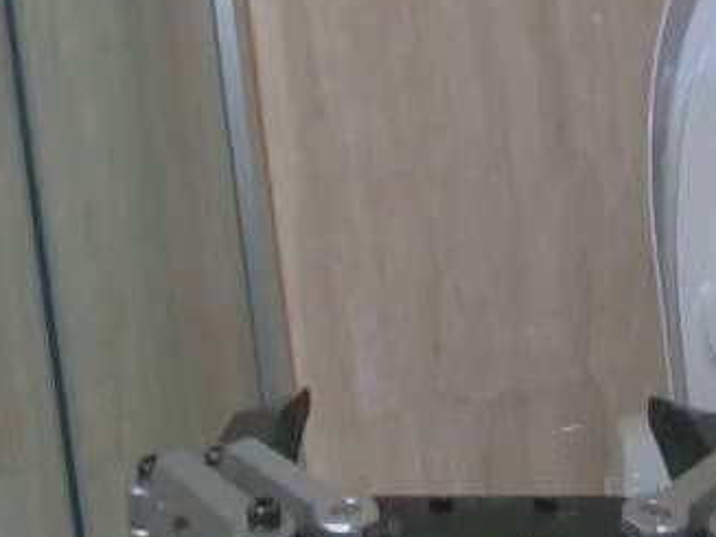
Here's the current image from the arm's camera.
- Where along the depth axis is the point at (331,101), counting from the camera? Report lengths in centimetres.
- ~86.9 centimetres
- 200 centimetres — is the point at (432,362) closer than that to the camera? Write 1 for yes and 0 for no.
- 1
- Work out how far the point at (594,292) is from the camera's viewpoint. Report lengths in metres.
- ~0.800 metres
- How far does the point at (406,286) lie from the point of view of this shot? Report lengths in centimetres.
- ~85.4 centimetres
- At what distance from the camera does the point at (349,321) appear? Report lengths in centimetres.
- ~87.3 centimetres
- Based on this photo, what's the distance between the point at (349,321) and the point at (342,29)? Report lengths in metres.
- ~0.265 metres
